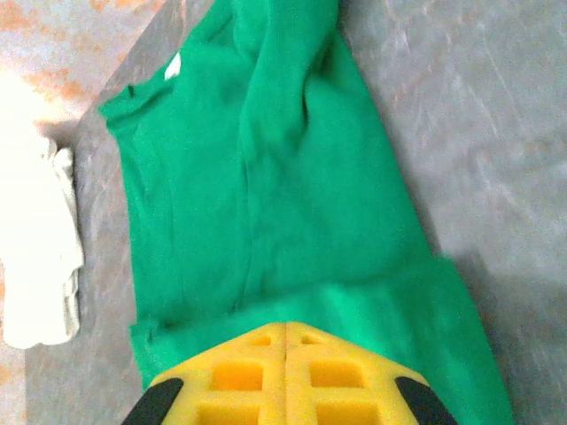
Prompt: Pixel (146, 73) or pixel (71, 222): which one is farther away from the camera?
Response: It would be pixel (71, 222).

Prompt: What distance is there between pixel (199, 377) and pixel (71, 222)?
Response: It's about 384 mm.

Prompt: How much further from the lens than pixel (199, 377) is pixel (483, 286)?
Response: Pixel (483, 286) sits 50 mm further back.

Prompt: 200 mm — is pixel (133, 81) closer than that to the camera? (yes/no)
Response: no

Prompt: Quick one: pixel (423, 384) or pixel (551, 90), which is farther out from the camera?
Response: Pixel (551, 90) is the farther one.

